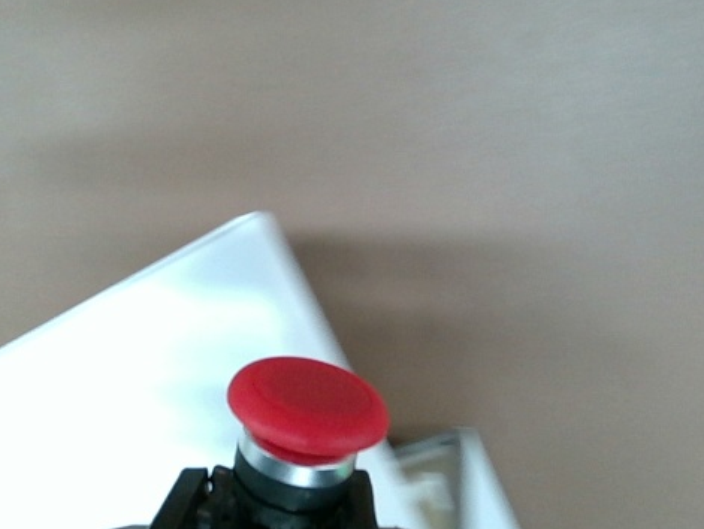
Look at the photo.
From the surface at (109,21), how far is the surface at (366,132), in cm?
20.4

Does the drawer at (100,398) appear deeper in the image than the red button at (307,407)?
Yes

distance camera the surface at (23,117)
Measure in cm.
44.1

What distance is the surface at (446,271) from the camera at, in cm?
39.9

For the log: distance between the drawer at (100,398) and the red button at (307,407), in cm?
20.9

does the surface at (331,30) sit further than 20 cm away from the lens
Yes

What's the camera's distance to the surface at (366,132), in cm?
39.1

